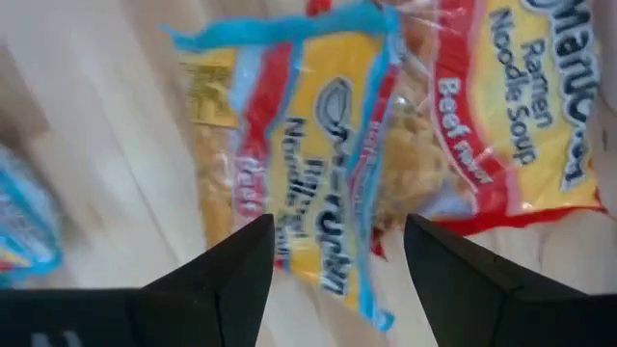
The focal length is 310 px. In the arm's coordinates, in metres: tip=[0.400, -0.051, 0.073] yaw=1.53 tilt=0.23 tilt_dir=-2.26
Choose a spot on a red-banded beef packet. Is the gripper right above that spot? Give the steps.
Red-banded beef packet: at (522, 125)
Spot straight below the gripper: (347, 207)
Error right in the picture ≈ 0.073 m
Error up in the picture ≈ 0.033 m
Picture right, in the arm's axes = (cos(yaw), sin(yaw)) = (cos(1.53), sin(1.53)) = (0.041, 0.999)
Picture up, in the arm's axes = (-sin(yaw), cos(yaw)) = (-0.999, 0.041)
Move = error right × picture right + error up × picture up = 0.073 × (0.041, 0.999) + 0.033 × (-0.999, 0.041) = (-0.030, 0.074) m
New position = tip + move = (0.400, -0.051) + (-0.030, 0.074) = (0.370, 0.023) m
Length of the move = √((-0.030)² + 0.074²) = 0.080 m
Lined up (within 0.02 m)? 0.080 ≥ 0.02, so no
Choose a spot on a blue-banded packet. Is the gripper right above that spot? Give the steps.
Blue-banded packet: at (318, 165)
Spot straight below the gripper: (347, 207)
Error right in the picture ≈ -0.012 m
Error up in the picture ≈ 0.018 m
Picture right, in the arm's axes = (cos(yaw), sin(yaw)) = (cos(1.53), sin(1.53)) = (0.041, 0.999)
Picture up, in the arm's axes = (-sin(yaw), cos(yaw)) = (-0.999, 0.041)
Move = error right × picture right + error up × picture up = -0.012 × (0.041, 0.999) + 0.018 × (-0.999, 0.041) = (-0.018, -0.011) m
New position = tip + move = (0.400, -0.051) + (-0.018, -0.011) = (0.382, -0.062) m
Length of the move = √((-0.018)² + (-0.011)²) = 0.021 m
Lined up (within 0.02 m)? 0.021 ≥ 0.02, so no
